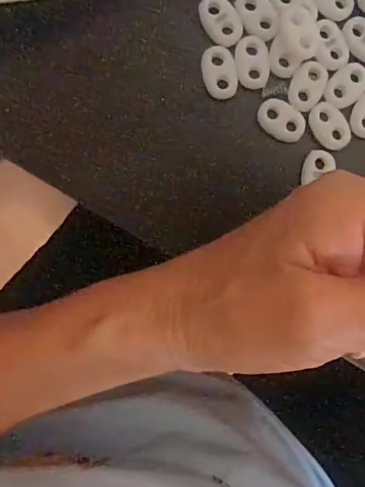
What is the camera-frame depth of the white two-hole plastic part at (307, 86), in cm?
20.9
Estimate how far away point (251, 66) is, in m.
0.20
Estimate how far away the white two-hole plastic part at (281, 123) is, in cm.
20.9
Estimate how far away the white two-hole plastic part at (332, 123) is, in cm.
21.1
